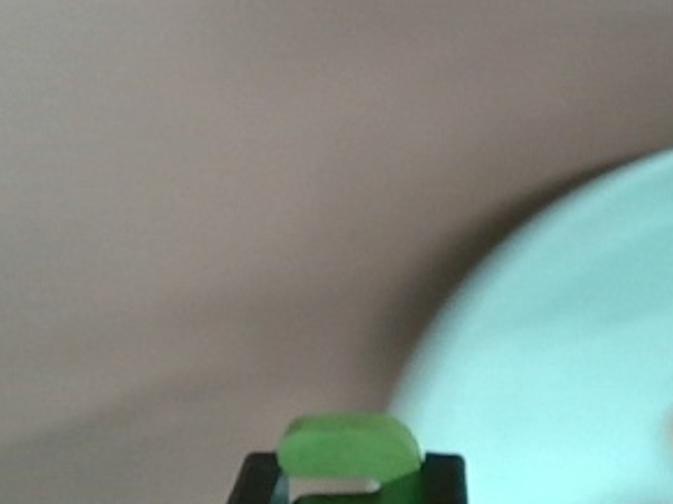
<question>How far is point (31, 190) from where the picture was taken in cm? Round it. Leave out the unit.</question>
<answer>23</answer>
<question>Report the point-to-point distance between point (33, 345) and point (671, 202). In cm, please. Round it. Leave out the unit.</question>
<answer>17</answer>
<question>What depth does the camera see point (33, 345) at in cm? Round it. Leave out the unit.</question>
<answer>24</answer>
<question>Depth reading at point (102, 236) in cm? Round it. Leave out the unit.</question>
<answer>23</answer>
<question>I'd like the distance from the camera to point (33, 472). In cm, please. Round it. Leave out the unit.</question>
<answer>25</answer>
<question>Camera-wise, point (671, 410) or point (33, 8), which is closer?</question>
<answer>point (33, 8)</answer>
